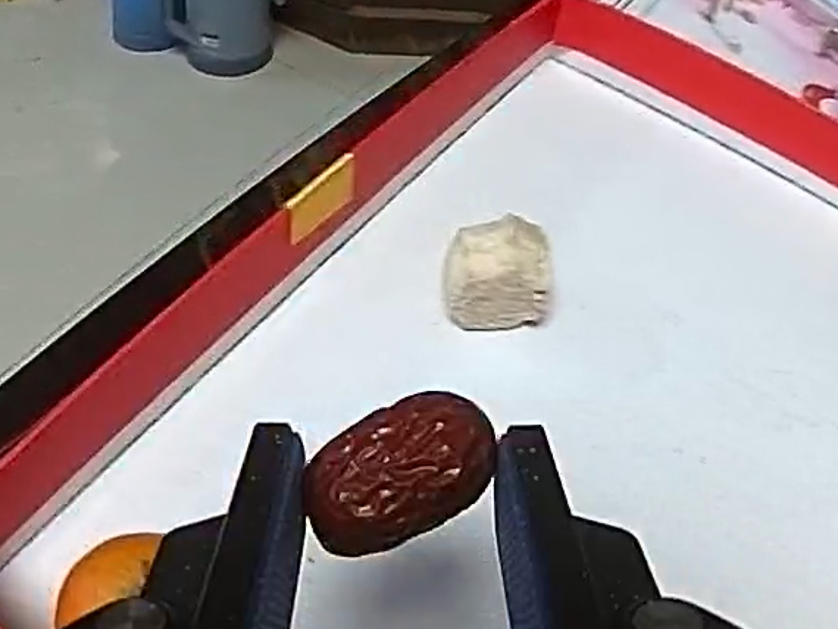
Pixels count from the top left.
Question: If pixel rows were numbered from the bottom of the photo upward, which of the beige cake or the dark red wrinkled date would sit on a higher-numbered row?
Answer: The beige cake.

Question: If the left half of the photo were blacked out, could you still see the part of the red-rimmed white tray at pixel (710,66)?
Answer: Yes.

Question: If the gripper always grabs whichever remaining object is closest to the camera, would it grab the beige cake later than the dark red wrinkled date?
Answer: Yes.

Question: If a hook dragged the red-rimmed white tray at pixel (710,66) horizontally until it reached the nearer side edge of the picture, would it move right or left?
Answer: Right.

